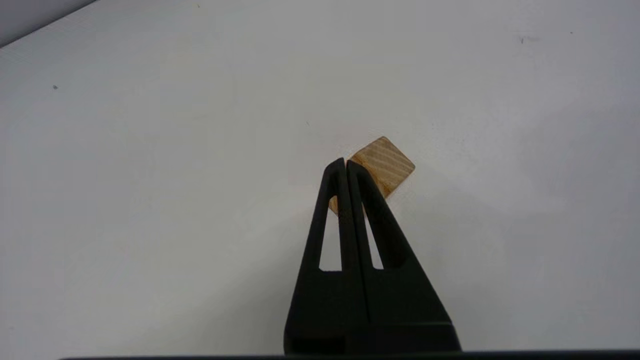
Depth to the spot at (x=65, y=55), please. Roughly is fine.
About 20cm

Quick one: depth of the spot at (x=494, y=30)? Roughly is fine.
About 19cm

What's the range from the camera to the triangular block at (x=384, y=164)? Roughly is fine.
About 17cm

